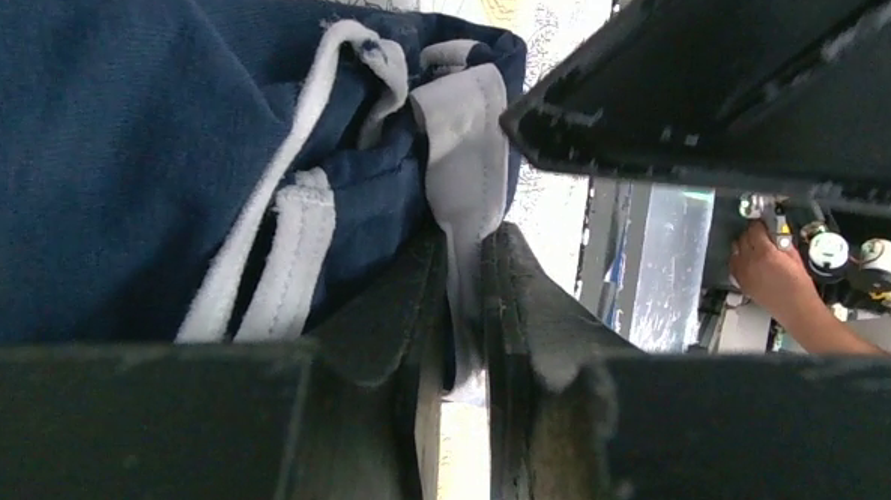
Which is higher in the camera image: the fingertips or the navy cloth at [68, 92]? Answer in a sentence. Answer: In the camera image, the navy cloth at [68, 92] appears higher than the fingertips.
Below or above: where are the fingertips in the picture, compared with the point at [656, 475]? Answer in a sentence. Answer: The fingertips appear above the point at [656, 475] in the picture.
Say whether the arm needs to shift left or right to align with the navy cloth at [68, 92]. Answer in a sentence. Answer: To reach the navy cloth at [68, 92], the hand has to go left.
